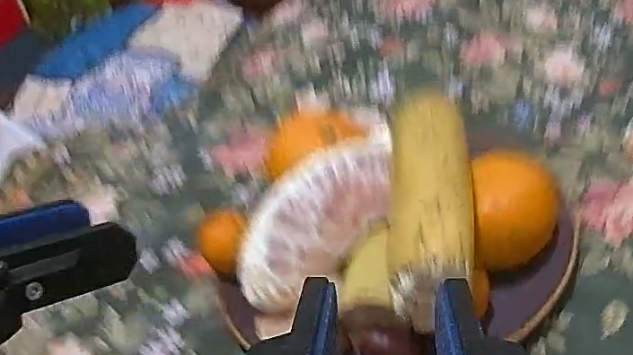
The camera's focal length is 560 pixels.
- If the peeled pomelo wedge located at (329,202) and the corn cob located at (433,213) traded places in a tray, with the peeled pomelo wedge moving to where the corn cob is, which way in the image would the peeled pomelo wedge move, right or left?
[A] left [B] right
- [B]
- After turning the image 90 degrees counterclockwise, is the corn cob above or below the peeled pomelo wedge?
[A] above [B] below
- [A]
